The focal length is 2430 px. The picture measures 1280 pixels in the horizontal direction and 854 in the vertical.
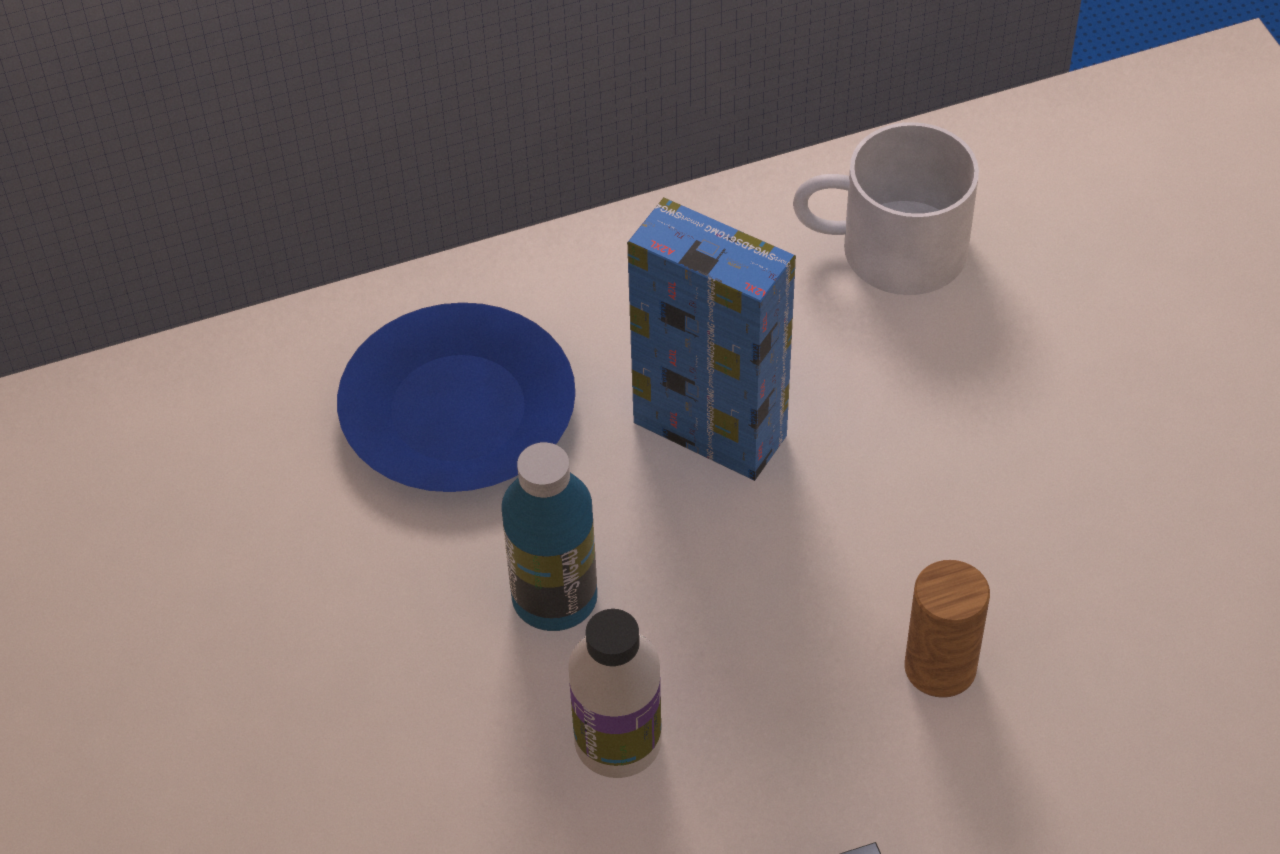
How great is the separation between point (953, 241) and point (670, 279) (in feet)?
0.85

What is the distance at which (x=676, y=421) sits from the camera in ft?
5.14

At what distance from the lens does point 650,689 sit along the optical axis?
137.8 cm

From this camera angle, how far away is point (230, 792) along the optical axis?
143.9 cm

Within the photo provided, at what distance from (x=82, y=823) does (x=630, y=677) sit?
1.119 feet

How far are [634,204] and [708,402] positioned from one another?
0.24 m

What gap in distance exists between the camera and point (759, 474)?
1569 millimetres

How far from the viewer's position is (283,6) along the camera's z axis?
71.41 inches

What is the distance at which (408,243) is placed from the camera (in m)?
2.06

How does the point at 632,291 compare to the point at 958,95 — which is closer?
the point at 632,291

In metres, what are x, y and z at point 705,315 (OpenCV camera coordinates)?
(0.039, -0.067, 1.462)

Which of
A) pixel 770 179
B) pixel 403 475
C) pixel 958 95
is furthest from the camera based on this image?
pixel 958 95

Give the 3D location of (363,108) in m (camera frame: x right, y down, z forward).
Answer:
(-0.219, -0.252, 1.924)

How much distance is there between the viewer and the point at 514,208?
207.8 centimetres

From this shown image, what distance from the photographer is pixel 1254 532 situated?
1.54 metres

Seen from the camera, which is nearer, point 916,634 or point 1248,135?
point 916,634

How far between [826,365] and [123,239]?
634 mm
